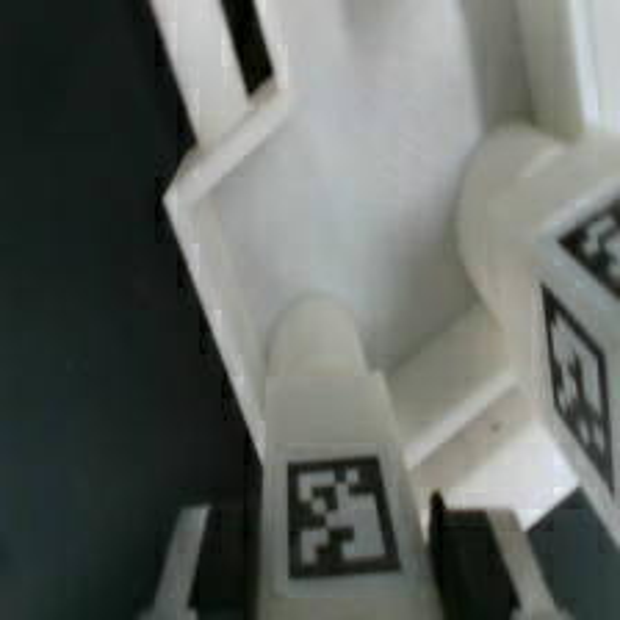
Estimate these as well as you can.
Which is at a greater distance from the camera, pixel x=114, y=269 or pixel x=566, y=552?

Measured from the camera, the farther of pixel x=114, y=269 and pixel x=566, y=552 is pixel x=566, y=552.

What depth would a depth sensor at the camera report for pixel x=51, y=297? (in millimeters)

Seen from the camera, pixel x=51, y=297 lies at a depth of 135 millimetres.

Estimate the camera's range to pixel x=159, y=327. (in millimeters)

Seen from the camera, pixel x=159, y=327 lies at a depth of 140 millimetres.

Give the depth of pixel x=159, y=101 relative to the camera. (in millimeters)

The camera depth at pixel x=159, y=101 is 126 millimetres.

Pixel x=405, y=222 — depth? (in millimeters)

Seen from the camera, pixel x=405, y=222 lies at a depth of 140 millimetres.

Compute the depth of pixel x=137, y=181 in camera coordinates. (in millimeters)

The range from the camera to pixel x=137, y=181 is 130 millimetres.

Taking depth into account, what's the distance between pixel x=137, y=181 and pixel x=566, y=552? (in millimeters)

As the crow flies, pixel x=137, y=181 to pixel x=566, y=552 is 178 millimetres.

